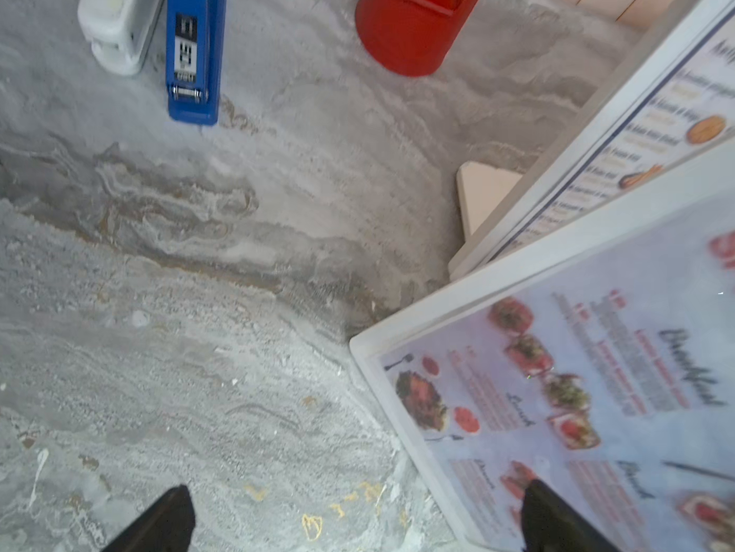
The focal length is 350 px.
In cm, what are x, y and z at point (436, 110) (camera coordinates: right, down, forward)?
(6.1, -13.8, 33.0)

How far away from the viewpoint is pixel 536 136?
14.26 inches

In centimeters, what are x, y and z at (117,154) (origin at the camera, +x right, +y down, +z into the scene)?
(-16.9, -7.6, 23.8)

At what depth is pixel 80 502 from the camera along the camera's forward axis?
7.41 inches

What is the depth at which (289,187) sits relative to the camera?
270 millimetres

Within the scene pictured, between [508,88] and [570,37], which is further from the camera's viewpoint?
[570,37]

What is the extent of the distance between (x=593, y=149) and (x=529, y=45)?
0.26 metres

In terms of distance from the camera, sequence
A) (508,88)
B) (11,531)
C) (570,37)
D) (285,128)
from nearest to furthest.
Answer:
(11,531), (285,128), (508,88), (570,37)

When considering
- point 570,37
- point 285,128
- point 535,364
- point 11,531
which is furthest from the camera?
point 570,37

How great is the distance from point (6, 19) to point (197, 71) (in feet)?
0.45

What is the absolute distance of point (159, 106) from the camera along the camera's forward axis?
255mm

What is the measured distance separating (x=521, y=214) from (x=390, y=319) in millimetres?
105

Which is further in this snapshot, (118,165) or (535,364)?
(118,165)

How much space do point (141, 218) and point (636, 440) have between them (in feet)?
0.95

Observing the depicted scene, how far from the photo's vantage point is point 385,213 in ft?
0.95

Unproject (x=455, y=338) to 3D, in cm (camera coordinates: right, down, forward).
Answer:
(4.4, 3.0, 18.0)

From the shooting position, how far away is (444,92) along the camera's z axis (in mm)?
338

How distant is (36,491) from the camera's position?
18.4cm

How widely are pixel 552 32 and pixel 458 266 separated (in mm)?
302

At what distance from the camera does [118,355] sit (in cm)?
21.1

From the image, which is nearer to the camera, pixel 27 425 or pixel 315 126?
pixel 27 425

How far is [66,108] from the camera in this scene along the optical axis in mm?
236

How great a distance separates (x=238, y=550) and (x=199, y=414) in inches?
3.19
